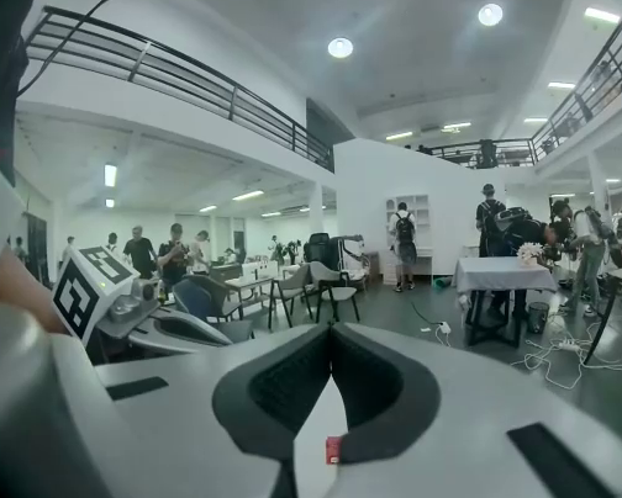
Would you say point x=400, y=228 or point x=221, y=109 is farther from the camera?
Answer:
Point x=400, y=228.
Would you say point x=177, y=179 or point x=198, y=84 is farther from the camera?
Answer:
Point x=177, y=179.
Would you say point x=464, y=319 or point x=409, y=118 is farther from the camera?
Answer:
Point x=409, y=118.
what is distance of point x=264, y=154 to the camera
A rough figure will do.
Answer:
296 cm.
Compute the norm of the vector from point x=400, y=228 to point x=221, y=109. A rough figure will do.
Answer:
384 cm.
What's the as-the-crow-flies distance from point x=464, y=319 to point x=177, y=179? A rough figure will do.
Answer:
590 cm.
